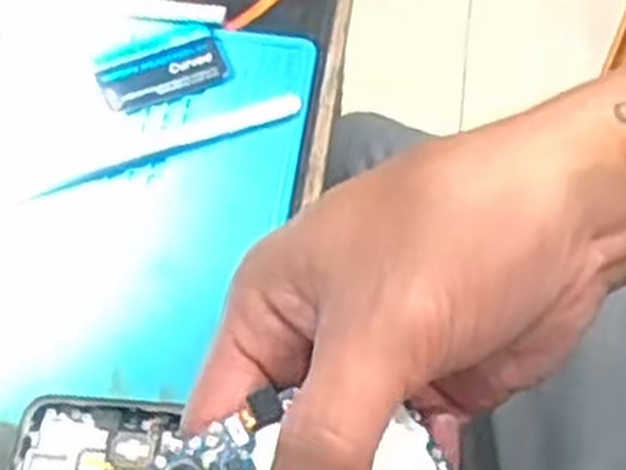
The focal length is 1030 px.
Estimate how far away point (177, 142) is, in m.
0.424
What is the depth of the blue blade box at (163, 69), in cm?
44.4
